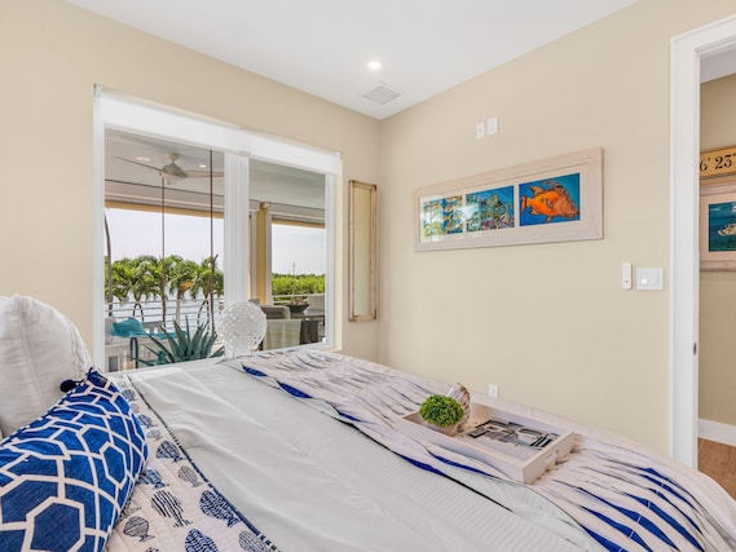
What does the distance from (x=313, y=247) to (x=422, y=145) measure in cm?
125

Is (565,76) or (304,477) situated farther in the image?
(565,76)

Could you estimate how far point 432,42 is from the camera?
7.90 feet

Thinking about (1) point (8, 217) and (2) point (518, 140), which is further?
(2) point (518, 140)

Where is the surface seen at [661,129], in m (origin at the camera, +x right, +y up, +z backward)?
(1.51, 0.75, -1.95)

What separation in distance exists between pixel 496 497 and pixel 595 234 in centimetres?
193

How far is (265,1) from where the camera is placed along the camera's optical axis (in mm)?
2095

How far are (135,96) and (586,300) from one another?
115 inches

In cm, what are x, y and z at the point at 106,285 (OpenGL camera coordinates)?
(-156, -5, -240)

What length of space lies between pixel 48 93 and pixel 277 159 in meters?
1.34

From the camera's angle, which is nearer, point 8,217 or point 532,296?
point 8,217

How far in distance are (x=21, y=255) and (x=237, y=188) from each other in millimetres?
1273

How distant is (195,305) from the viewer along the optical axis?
8.98ft

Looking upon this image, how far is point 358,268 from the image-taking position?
11.4 feet

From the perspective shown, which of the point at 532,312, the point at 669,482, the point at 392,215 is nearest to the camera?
the point at 669,482

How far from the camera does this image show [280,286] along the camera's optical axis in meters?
3.17

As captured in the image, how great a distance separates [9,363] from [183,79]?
2233mm

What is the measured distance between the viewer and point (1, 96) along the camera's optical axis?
1.98 m

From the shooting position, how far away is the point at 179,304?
8.83 feet

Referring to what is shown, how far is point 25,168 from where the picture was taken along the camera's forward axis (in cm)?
204

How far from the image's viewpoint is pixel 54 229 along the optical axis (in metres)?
2.11

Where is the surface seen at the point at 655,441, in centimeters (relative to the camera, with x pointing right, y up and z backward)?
(148, -85, -196)

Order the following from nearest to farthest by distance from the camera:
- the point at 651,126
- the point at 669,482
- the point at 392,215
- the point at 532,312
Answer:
1. the point at 669,482
2. the point at 651,126
3. the point at 532,312
4. the point at 392,215
